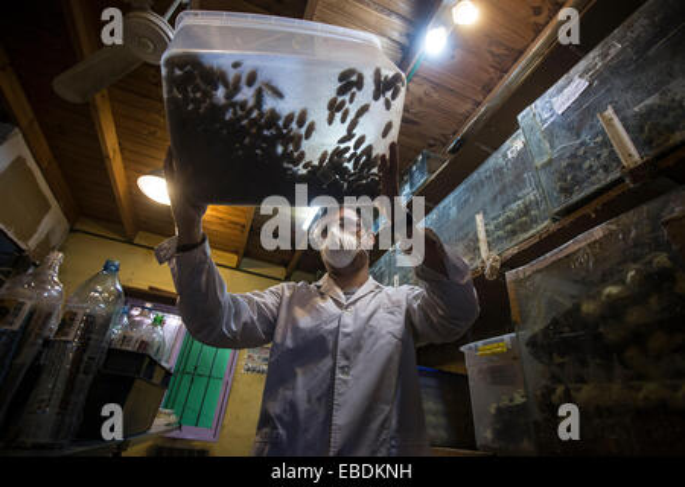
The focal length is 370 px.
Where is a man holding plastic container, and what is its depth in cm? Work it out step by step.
Position in the image: (328, 337)
Edge pixels: (157, 254), (416, 373)
Apparent size = sqrt((416 - 157)^2 + (373 - 254)^2) = 285 px
True size: about 62.7 cm
Depth = focal length * true size / apparent size = 370 * 62.7 / 285 = 81.4 cm
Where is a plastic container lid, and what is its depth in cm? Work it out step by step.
Position in the image: (271, 25)
Edge pixels: (178, 15), (378, 38)
Apparent size = sqrt((378 - 178)^2 + (38 - 15)^2) = 201 px
True size: about 32.8 cm
Depth = focal length * true size / apparent size = 370 * 32.8 / 201 = 60.4 cm
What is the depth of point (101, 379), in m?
0.832
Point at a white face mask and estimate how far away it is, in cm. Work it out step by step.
Position in the image: (340, 248)
Edge pixels: (332, 265), (346, 233)
Apparent size = sqrt((346 - 332)^2 + (265 - 233)^2) = 35 px
True size: about 9.3 cm
Depth = focal length * true size / apparent size = 370 * 9.3 / 35 = 98.3 cm
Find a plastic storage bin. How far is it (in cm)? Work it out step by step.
Position in the image: (277, 108)
Edge pixels: (165, 93), (399, 120)
Apparent size = sqrt((399 - 165)^2 + (120 - 93)^2) = 236 px
True size: about 39.5 cm
Depth = focal length * true size / apparent size = 370 * 39.5 / 236 = 61.9 cm
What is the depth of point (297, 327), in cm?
88.3
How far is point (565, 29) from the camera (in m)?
0.969
